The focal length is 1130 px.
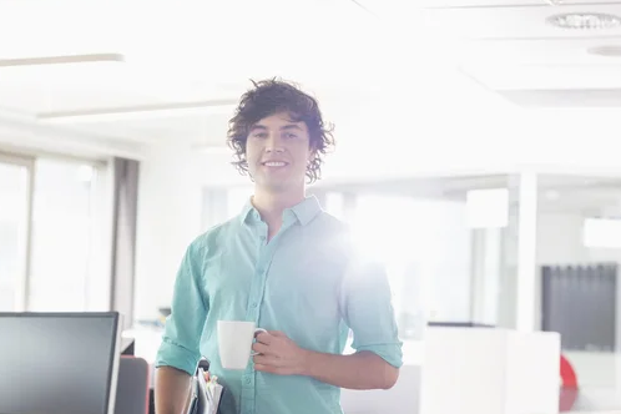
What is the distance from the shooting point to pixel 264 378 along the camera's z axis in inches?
71.8

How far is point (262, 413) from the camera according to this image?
183 cm

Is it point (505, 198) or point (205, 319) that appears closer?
point (205, 319)

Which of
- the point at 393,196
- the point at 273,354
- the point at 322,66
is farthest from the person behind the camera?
the point at 393,196

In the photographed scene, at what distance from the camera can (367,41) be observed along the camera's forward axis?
5509mm

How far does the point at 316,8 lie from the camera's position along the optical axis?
170 inches

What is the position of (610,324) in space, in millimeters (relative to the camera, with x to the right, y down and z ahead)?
(2127, 836, 7981)

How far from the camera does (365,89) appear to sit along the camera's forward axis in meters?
8.16

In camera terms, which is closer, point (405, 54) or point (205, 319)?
point (205, 319)

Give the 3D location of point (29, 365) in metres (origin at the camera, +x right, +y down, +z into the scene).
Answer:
(-0.78, 0.44, 3.14)

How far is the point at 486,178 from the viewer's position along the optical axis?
8270mm

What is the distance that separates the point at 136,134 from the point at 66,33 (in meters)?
3.81

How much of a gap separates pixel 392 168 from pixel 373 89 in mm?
724

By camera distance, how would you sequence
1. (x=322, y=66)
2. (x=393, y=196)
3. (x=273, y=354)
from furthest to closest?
(x=393, y=196) → (x=322, y=66) → (x=273, y=354)

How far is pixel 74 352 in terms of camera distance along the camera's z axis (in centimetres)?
306

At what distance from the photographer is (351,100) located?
8771 millimetres

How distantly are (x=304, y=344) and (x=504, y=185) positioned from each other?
6477 mm

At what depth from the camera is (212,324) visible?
6.22 ft

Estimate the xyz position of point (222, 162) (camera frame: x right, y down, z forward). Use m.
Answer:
(-0.76, -0.38, 9.79)

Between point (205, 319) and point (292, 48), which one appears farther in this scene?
point (292, 48)

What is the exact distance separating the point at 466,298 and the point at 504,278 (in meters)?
0.39

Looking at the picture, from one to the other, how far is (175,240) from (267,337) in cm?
841

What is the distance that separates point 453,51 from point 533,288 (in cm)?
334
